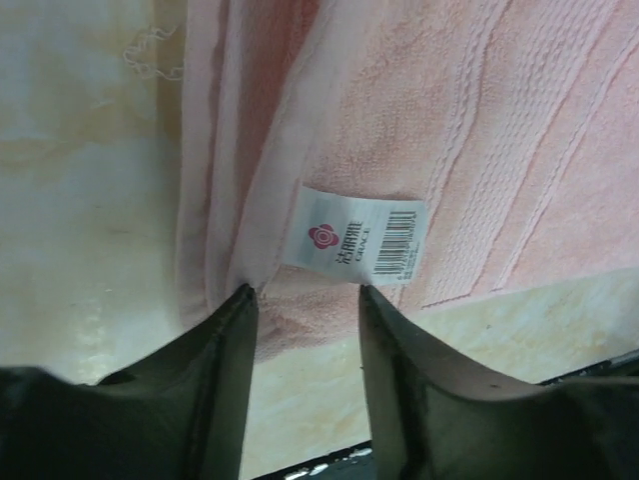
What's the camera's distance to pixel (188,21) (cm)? 10.5 cm
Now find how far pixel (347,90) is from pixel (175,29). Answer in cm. 5.0 cm
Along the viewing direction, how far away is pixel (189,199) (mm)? 129 mm
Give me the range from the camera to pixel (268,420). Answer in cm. 21.4 cm
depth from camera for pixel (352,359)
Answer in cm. 21.8 cm
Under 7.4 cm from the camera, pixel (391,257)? no
